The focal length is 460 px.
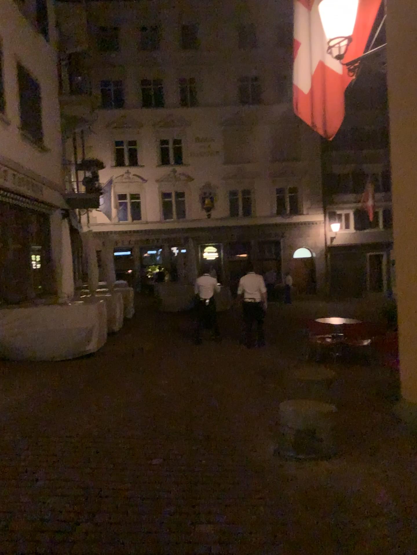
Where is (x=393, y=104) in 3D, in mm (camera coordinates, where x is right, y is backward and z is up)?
(1746, -4340, 1578)

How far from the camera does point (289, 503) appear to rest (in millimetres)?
3064

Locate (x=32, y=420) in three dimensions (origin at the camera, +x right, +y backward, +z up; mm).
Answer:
(-1776, -4680, -1517)

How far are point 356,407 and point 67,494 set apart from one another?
296 cm

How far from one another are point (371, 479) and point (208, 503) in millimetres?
1198

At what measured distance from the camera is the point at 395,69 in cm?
423

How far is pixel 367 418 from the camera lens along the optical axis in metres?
4.47

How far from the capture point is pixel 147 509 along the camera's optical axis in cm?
302

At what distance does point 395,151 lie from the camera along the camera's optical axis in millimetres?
4387

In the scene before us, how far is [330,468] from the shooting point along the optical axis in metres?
3.52

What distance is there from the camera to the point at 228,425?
15.1 ft

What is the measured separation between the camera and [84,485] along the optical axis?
3309 mm

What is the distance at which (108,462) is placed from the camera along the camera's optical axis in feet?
12.2

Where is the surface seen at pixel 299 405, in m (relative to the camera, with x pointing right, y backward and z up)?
(0.81, -4.07, -1.18)
